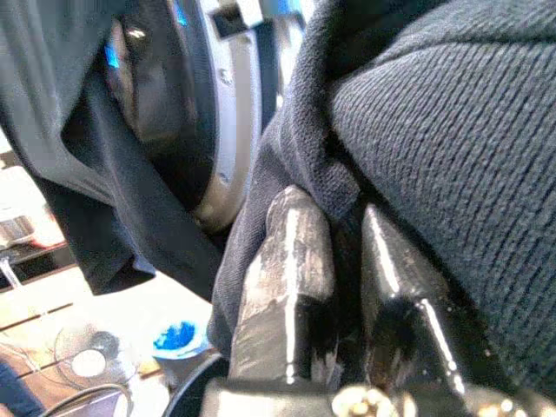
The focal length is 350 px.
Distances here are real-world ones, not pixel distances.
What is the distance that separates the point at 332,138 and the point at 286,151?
0.049ft

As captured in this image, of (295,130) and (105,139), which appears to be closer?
(295,130)

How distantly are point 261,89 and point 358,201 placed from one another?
191 millimetres

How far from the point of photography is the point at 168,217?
0.299 meters

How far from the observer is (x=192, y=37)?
23.9 cm

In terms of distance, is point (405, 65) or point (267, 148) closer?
point (405, 65)

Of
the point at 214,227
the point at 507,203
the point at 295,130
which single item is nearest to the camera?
the point at 507,203

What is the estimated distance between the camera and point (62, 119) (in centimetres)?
24.8

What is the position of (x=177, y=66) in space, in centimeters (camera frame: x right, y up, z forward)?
(-7.3, 10.1, 25.5)

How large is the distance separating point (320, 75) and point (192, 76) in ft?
0.658

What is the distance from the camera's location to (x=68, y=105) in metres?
0.245

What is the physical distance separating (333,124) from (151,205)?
24.0cm

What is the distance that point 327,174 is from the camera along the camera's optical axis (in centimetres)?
7.7

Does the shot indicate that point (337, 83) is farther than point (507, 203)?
Yes

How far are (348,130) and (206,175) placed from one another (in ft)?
0.806

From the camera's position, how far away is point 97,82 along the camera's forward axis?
0.818ft

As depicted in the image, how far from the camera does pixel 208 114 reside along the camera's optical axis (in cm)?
27.0

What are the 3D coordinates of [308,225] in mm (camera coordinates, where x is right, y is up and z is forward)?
(6, -4, 71)

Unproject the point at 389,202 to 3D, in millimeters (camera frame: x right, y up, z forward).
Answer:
(23, 0, 72)

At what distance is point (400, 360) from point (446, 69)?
2.05 inches

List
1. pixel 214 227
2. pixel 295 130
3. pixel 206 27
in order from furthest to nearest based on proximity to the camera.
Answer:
1. pixel 214 227
2. pixel 206 27
3. pixel 295 130

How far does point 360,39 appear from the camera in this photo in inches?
3.32

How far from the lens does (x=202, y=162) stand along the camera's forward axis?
30.0cm
